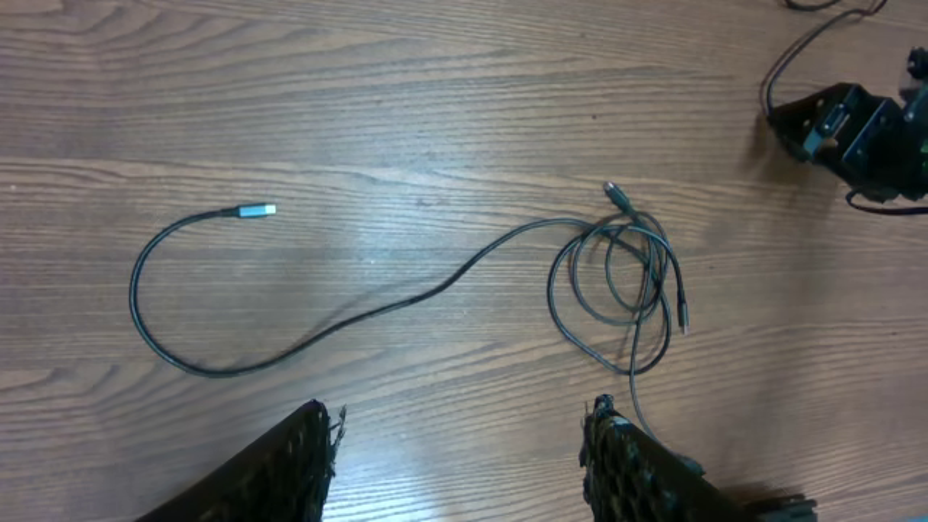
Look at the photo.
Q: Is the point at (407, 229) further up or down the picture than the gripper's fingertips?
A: up
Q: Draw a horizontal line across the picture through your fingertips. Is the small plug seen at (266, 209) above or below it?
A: above
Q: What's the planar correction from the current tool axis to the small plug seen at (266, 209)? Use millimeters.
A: 168 millimeters to the left and 63 millimeters down
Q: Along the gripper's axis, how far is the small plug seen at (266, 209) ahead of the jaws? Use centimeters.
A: 30.4 centimeters
